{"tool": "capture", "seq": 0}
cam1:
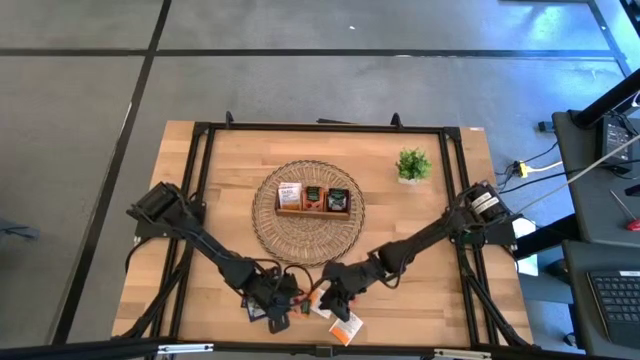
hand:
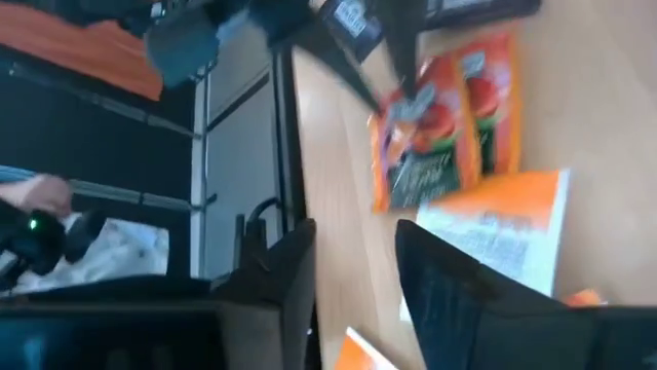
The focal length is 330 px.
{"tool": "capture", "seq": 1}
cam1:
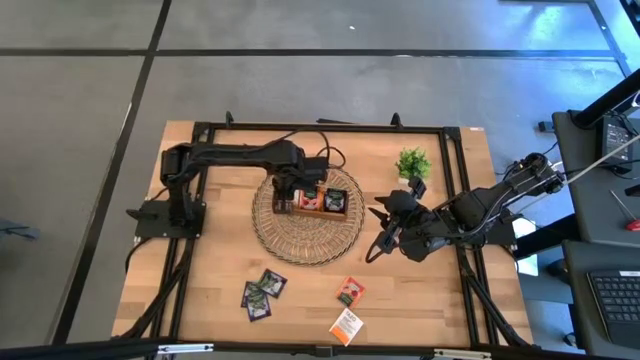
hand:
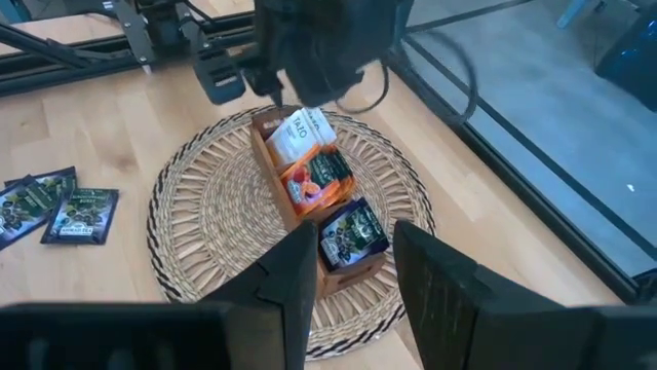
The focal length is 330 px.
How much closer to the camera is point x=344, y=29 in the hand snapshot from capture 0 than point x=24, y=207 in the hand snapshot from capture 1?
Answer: 15.4 centimetres
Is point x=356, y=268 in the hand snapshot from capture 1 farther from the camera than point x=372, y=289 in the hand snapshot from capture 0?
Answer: Yep
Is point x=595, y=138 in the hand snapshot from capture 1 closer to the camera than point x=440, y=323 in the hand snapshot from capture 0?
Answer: Nope
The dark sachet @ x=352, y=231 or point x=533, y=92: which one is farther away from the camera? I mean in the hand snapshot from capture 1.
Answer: Point x=533, y=92
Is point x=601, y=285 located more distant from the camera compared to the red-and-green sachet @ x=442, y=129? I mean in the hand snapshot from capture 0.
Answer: Nope
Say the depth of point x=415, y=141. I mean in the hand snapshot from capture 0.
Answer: About 19.4 centimetres
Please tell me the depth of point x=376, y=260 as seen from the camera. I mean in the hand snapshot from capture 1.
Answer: About 38.1 centimetres
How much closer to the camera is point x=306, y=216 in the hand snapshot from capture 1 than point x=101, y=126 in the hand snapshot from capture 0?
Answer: 150.3 centimetres
